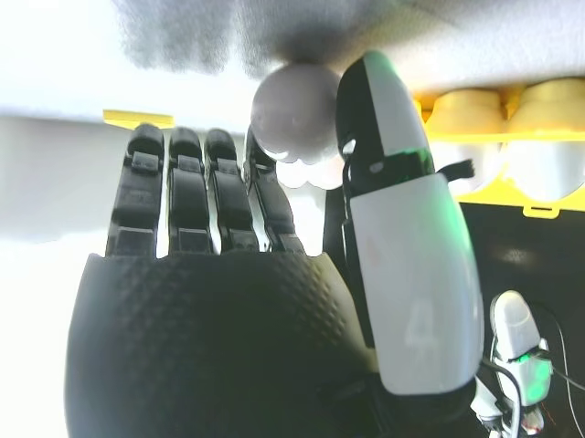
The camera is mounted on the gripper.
(1) Camera distance of the point at [291, 17]?
Solution: Roughly 91 millimeters.
(2) Camera distance of the point at [536, 180]?
Solution: Roughly 143 millimeters.
(3) Camera distance of the point at [153, 16]?
Solution: Roughly 92 millimeters.
(4) Camera distance of the point at [324, 35]?
Solution: Roughly 102 millimeters.
(5) Camera distance of the point at [65, 83]?
Solution: Roughly 166 millimeters.
(6) Camera distance of the point at [38, 297]?
Solution: Roughly 289 millimeters.
